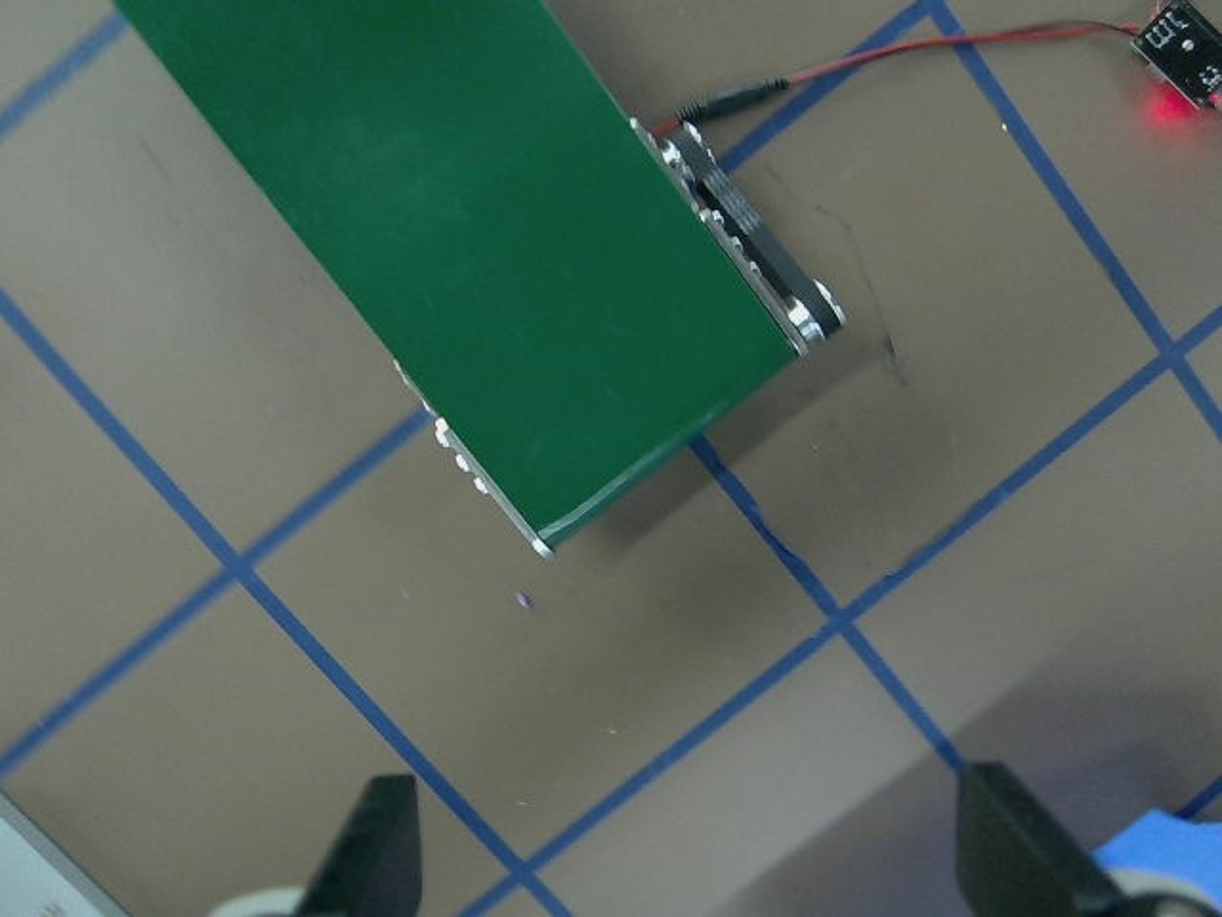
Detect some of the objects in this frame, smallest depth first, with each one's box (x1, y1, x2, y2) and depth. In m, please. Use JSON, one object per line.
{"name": "green conveyor belt", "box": [118, 0, 794, 546], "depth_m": 0.390}
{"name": "blue object", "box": [1094, 810, 1222, 907], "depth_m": 0.515}

